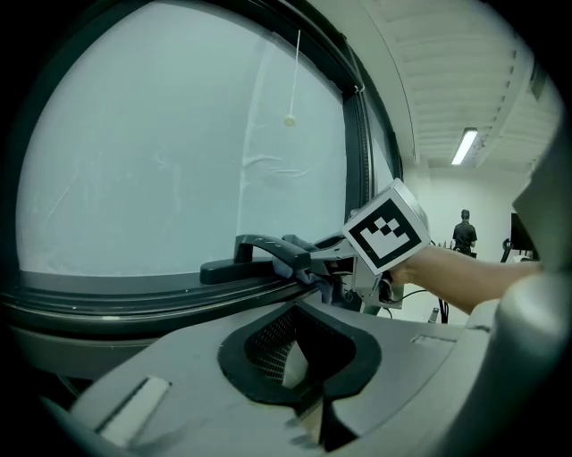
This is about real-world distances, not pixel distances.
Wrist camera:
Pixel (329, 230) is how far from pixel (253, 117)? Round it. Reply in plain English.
Best guess: 35 centimetres.
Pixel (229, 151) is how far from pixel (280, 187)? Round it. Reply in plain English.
Best guess: 12 centimetres.
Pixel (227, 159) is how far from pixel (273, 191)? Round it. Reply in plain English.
Best guess: 10 centimetres.
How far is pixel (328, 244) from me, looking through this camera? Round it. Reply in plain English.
23 centimetres or so.
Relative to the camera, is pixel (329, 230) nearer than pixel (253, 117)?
no
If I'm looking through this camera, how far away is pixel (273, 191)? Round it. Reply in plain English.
26 centimetres or so.
